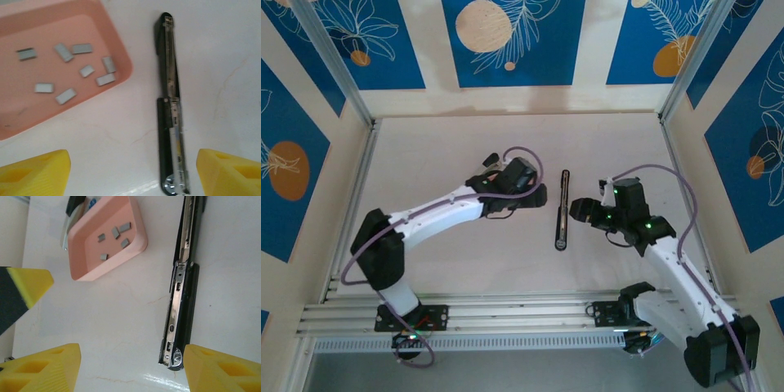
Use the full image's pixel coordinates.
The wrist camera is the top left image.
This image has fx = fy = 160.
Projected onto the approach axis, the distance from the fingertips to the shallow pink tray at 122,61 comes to 160 millimeters.
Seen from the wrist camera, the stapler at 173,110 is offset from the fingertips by 62 millimeters right.
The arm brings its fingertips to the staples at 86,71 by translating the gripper 65 millimeters left, 8 millimeters up and 152 millimeters forward.
